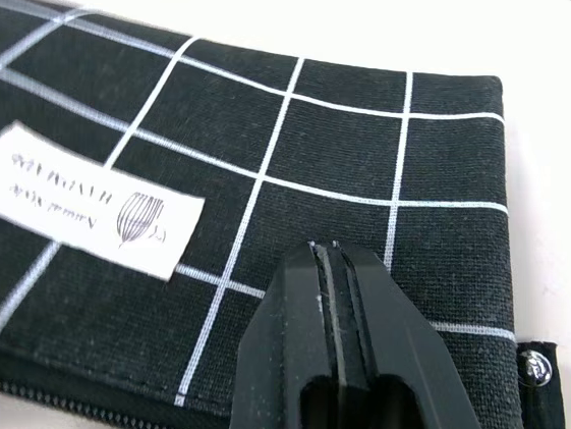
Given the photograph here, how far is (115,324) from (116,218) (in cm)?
2.6

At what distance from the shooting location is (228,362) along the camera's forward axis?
0.079 meters

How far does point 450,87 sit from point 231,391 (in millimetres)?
111

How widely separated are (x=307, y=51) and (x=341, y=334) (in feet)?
0.425

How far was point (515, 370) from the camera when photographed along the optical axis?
8.1 cm

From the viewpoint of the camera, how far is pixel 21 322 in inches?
3.16

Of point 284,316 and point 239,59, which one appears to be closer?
point 284,316

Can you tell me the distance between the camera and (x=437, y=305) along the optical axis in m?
0.090

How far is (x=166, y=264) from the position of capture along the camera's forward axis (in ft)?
0.305

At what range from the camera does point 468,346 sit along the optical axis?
0.083 metres

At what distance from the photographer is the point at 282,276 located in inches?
2.78

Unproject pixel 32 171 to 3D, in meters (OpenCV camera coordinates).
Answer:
(-0.063, -0.011, 0.098)

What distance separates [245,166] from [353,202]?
1.21 inches

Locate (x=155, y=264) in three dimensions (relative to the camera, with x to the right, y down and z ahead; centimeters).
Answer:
(-3.0, 1.2, 9.3)

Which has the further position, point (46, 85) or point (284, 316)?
point (46, 85)

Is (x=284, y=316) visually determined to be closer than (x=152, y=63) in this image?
Yes

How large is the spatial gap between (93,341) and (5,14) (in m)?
0.106

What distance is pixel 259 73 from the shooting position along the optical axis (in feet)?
0.420

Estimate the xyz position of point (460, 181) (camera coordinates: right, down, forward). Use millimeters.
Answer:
(47, -9, 107)

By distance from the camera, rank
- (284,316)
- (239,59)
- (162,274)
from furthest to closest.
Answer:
(239,59), (162,274), (284,316)

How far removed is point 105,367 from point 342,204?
0.217 feet

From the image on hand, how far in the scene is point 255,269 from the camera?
9.4 centimetres

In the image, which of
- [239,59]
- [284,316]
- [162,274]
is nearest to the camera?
[284,316]
